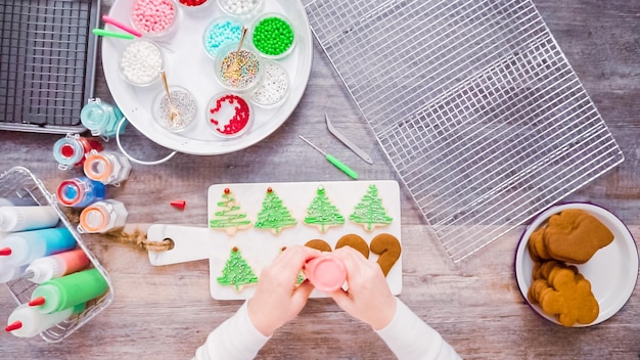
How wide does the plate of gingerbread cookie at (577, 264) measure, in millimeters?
200 mm.
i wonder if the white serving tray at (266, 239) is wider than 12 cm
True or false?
True.
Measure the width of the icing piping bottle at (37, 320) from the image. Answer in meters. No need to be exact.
0.05 m.
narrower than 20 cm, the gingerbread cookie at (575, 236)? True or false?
True.
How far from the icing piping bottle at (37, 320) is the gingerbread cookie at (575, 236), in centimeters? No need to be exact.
85 cm.
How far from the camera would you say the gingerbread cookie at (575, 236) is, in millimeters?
1491 mm.
